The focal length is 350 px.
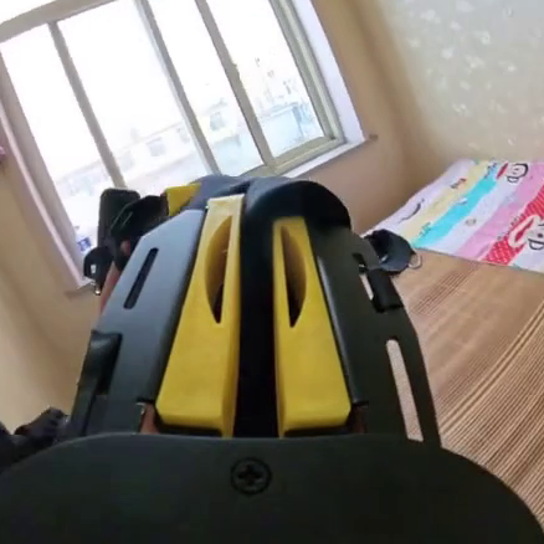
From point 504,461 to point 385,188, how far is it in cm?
163.8

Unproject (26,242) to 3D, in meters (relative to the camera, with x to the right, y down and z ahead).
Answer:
(-1.125, -0.095, 1.367)

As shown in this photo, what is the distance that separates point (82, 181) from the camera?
1.490 metres

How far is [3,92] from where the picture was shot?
46.66 inches

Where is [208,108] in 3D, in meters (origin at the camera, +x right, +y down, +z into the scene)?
(-0.327, -0.828, 1.633)

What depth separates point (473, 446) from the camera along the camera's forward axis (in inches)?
23.77

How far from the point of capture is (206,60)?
156.3 centimetres

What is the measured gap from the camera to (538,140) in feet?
3.973

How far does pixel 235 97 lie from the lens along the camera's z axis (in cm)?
167.1

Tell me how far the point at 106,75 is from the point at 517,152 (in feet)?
6.584

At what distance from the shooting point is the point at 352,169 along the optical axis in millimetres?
1814

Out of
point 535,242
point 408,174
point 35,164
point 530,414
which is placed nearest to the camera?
point 530,414

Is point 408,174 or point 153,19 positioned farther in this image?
point 408,174

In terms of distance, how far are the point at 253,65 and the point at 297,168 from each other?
2.050ft

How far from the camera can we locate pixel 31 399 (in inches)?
47.11

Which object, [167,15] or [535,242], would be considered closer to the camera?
[535,242]

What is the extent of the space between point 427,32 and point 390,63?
0.316 m

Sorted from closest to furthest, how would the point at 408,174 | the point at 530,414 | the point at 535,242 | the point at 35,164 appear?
1. the point at 530,414
2. the point at 535,242
3. the point at 35,164
4. the point at 408,174

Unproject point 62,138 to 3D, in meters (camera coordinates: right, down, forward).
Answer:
(-1.003, -0.605, 1.396)

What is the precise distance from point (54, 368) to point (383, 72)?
234.3 centimetres

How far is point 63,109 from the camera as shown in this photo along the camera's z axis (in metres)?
1.360

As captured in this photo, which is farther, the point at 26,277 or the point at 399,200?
the point at 399,200
